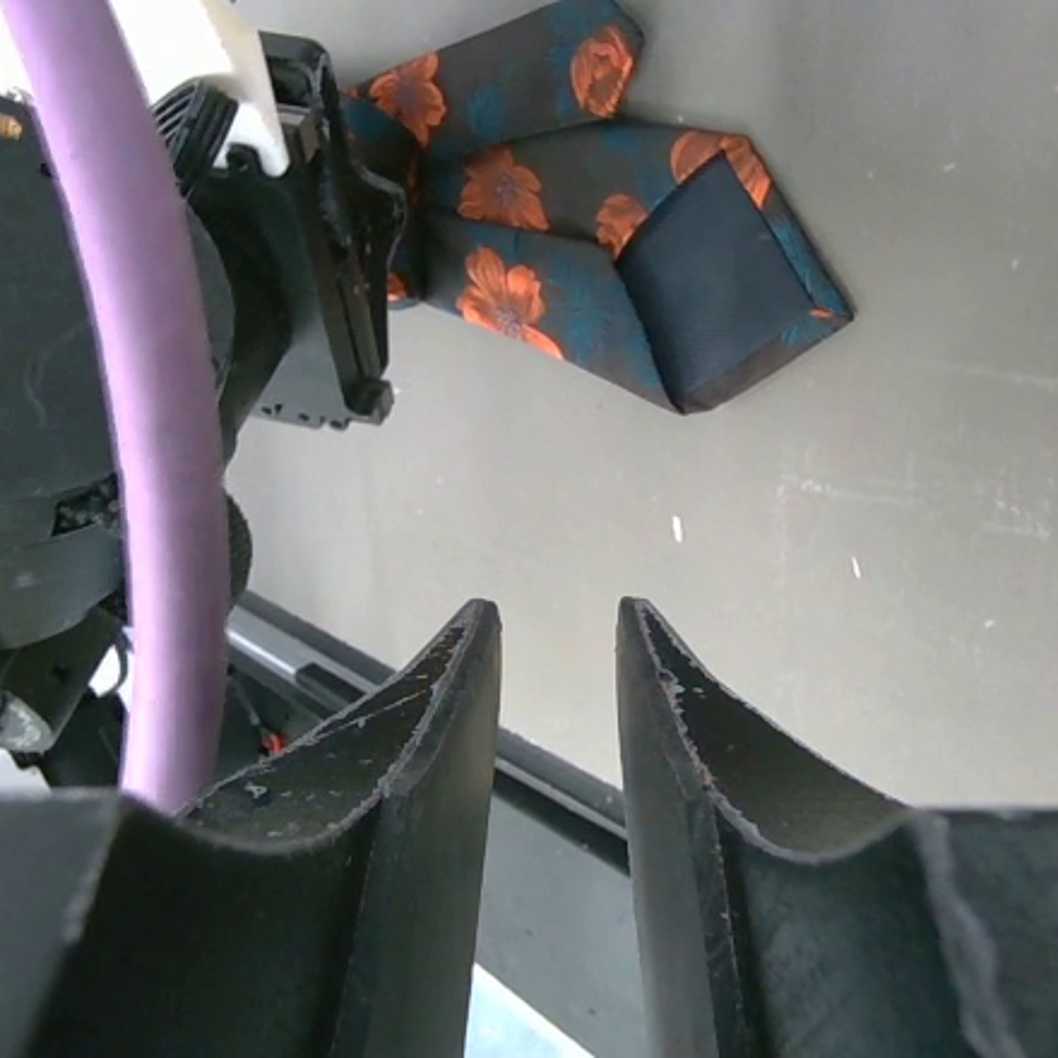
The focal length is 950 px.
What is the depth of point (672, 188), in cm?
25.7
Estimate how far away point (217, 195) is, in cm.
19.2
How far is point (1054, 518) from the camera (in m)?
0.221
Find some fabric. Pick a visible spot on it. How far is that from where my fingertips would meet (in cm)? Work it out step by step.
Where the fingertips would meet: pixel (555, 617), depth: about 14.9 cm
Fabric: pixel (640, 251), depth: about 27.3 cm
Forward = object depth - fingertip depth = 27.3 - 14.9 = 12.4 cm
Right of the fingertips: about 2.1 cm
Down from the fingertips: about -8.9 cm
Total distance = sqrt(forward^2 + right^2 + down^2) = sqrt(12.4^2 + 2.1^2 + (-8.9)^2) = 15.4 cm
